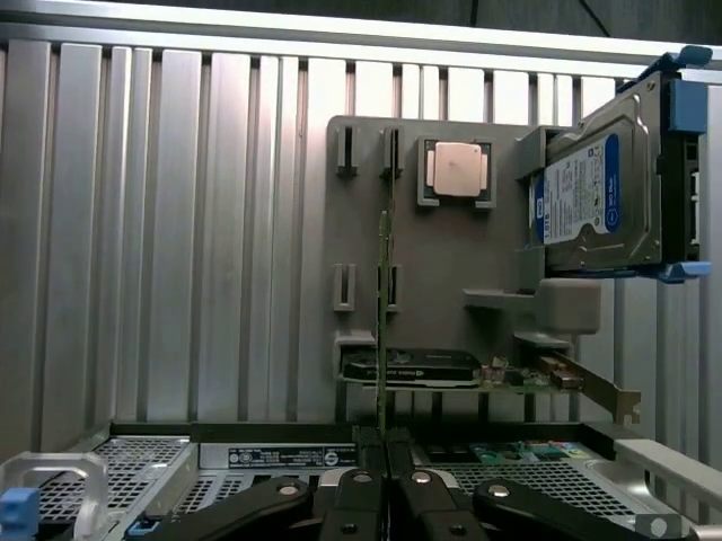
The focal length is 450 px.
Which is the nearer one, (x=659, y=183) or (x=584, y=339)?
(x=659, y=183)

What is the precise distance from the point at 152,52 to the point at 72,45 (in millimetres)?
62

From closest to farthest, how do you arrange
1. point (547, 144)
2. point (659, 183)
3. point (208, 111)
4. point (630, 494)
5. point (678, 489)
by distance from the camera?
point (659, 183) < point (678, 489) < point (630, 494) < point (547, 144) < point (208, 111)

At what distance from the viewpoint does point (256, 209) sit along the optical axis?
362 millimetres

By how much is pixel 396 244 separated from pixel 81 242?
251 mm

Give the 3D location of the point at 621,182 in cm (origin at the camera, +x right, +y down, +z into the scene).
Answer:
(15.0, -5.4, 25.3)

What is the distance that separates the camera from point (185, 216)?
357 millimetres

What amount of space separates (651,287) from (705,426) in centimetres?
13.2

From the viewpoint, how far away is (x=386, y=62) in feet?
1.24

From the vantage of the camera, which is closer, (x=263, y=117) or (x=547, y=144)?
(x=547, y=144)

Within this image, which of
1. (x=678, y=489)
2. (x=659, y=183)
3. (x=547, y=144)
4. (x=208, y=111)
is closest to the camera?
(x=659, y=183)

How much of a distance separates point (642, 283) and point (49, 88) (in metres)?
0.52

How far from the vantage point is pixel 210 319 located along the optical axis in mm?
356

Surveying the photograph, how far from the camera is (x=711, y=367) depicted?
390 millimetres

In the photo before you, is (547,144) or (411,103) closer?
(547,144)

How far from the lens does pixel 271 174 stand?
1.195 feet

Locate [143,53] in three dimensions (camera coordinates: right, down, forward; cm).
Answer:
(-17.7, -18.2, 35.9)

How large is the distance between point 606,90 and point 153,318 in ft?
1.42

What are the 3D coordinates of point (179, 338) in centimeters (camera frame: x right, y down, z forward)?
(-14.4, 5.0, 35.4)

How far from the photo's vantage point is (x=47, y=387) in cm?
34.5

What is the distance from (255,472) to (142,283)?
0.565 ft

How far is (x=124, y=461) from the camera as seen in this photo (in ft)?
0.97

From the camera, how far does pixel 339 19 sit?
374mm
